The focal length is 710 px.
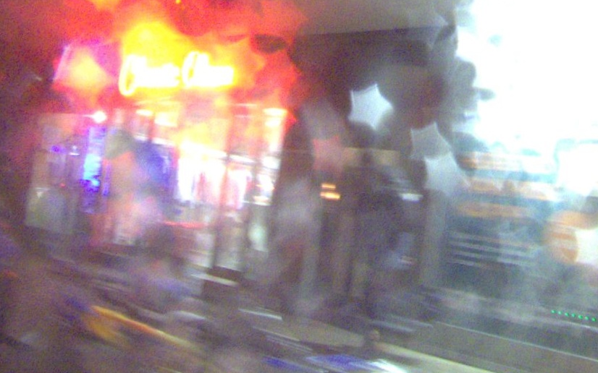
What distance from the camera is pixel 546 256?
6527 mm

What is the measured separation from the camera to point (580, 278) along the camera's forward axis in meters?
6.28

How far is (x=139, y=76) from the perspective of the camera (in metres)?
11.4

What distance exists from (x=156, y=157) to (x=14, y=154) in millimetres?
3487

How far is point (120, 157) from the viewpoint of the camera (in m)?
12.3

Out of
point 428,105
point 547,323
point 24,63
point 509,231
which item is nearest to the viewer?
point 547,323

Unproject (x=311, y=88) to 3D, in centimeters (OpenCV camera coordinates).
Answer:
(19, -117, 909)

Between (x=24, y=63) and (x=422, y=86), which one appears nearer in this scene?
(x=422, y=86)

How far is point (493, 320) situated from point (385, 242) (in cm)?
141

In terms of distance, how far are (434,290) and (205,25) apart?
3.27m

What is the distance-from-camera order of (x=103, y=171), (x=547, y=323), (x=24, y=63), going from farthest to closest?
(x=24, y=63)
(x=103, y=171)
(x=547, y=323)

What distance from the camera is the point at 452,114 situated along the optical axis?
7449 millimetres

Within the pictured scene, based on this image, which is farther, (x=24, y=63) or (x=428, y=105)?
(x=24, y=63)

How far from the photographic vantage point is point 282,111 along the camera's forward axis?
395 inches

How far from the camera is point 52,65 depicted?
45.2 ft

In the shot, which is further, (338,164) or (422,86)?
(338,164)

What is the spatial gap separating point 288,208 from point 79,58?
19.0 ft

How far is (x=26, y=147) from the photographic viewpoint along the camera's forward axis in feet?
45.9

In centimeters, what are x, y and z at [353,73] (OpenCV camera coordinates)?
(68, -130, 864)

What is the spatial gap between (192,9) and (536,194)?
3.56m

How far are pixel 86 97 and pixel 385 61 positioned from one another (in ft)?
20.8

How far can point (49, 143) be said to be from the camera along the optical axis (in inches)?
551

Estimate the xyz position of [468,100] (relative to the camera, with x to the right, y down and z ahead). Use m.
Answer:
(1.77, -0.87, 7.34)
